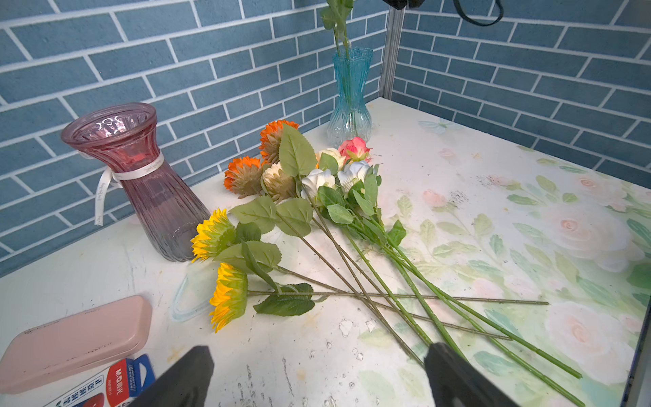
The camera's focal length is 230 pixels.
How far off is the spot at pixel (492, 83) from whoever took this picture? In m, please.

0.589m

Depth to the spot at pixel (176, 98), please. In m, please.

0.450m

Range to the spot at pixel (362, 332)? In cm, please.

30.5cm

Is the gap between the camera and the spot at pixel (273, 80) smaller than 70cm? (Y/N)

Y

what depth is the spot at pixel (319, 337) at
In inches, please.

11.9in

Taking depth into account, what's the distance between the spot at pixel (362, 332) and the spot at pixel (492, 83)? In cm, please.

67.4cm

